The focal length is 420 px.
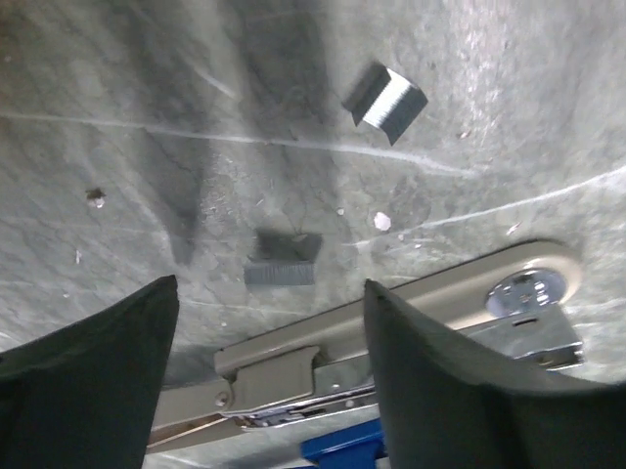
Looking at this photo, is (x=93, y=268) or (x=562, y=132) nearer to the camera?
(x=562, y=132)

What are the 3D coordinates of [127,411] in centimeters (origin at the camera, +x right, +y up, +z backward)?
(-4.4, -4.2, -9.7)

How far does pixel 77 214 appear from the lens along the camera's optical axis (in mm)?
135

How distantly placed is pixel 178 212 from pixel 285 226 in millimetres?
36

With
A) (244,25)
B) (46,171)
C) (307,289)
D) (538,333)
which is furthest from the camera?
(307,289)

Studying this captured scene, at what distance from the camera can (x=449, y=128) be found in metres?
0.12

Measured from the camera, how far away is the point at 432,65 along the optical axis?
112 mm

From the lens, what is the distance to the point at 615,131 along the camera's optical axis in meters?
0.13

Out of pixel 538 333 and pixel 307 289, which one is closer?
pixel 538 333

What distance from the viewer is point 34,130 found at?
0.377ft

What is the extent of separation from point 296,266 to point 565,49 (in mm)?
103

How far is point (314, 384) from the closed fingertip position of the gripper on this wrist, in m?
0.05

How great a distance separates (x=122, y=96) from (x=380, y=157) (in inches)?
2.95

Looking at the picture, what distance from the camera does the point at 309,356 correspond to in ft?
0.57

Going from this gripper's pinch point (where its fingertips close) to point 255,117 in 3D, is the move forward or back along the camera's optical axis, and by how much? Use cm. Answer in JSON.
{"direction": "back", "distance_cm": 3.1}

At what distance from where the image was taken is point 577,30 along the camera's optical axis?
108 millimetres

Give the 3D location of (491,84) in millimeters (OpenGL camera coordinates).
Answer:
(48, 40, -116)

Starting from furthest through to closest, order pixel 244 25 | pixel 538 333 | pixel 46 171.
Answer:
pixel 538 333 > pixel 46 171 > pixel 244 25

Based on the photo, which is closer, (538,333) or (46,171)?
(46,171)

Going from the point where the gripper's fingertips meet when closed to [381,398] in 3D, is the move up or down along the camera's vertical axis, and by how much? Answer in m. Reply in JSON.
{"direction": "down", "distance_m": 0.028}

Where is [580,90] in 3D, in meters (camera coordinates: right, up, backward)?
(0.073, 0.039, -0.119)

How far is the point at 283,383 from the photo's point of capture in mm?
173

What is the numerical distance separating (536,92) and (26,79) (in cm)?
13.6

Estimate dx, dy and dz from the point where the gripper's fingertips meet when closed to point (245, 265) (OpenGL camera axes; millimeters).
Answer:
(-9, 7, -7)

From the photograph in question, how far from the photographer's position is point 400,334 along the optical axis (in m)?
0.10

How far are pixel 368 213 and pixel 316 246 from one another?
22 mm
